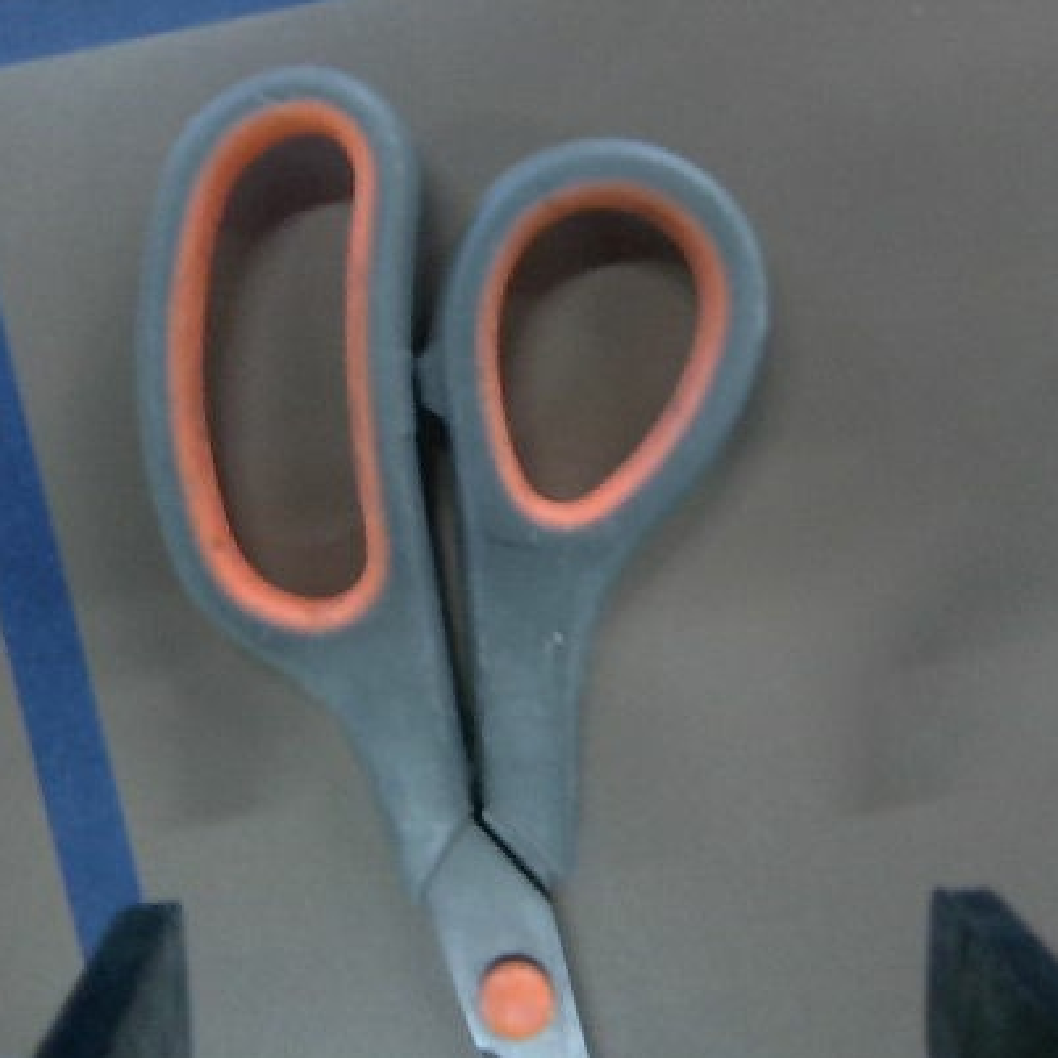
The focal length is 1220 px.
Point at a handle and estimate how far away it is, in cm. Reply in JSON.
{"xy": [361, 643], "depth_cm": 15.3}
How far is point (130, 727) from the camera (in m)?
0.165
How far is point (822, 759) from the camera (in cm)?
16.6
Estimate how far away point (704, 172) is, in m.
0.160
